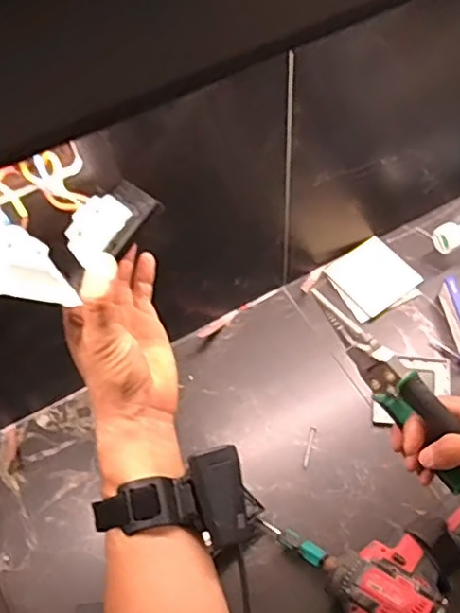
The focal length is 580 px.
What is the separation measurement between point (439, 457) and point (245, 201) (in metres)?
0.31

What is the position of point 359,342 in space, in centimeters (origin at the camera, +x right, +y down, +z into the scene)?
(9.8, 2.9, 43.9)

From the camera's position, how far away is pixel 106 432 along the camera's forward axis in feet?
1.37

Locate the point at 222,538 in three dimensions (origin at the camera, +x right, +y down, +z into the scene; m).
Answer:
(-0.005, 0.161, 0.384)

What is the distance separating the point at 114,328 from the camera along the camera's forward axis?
415mm

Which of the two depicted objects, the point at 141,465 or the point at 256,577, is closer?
the point at 141,465

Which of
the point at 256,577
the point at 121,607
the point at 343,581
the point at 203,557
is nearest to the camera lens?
the point at 121,607

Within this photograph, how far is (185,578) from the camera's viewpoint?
0.37 meters

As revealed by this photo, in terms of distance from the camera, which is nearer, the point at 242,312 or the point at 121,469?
the point at 121,469

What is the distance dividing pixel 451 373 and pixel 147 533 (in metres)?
0.42

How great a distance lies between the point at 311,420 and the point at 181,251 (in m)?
0.23

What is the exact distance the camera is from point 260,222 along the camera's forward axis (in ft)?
2.03

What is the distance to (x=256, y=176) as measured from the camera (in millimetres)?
570

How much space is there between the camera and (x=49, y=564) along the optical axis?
0.57 m

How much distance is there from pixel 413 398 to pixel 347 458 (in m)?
0.21

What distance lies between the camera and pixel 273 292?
72.6 centimetres

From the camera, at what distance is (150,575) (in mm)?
363

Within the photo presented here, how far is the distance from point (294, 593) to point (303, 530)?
0.06 meters

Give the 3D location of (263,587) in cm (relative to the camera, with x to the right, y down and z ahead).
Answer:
(3.3, 28.2, 54.4)

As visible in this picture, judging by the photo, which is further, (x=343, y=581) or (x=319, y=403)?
(x=319, y=403)

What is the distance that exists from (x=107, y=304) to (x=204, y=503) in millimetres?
151

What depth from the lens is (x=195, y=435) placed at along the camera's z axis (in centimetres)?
63.6

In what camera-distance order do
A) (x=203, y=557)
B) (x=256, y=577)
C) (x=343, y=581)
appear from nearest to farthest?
(x=203, y=557), (x=343, y=581), (x=256, y=577)
